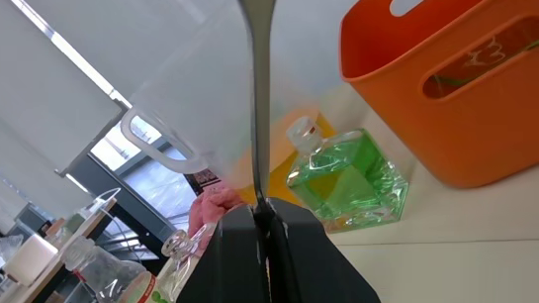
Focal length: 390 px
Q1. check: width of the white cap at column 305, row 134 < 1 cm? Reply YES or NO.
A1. NO

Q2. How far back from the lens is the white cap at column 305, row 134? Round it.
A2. About 39 cm.

